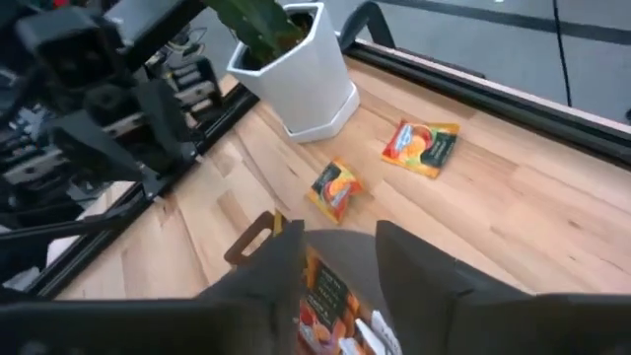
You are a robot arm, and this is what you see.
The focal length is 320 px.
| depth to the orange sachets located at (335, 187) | 39.0 centimeters |
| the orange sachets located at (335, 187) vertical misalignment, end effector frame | down: 9.1 centimeters |
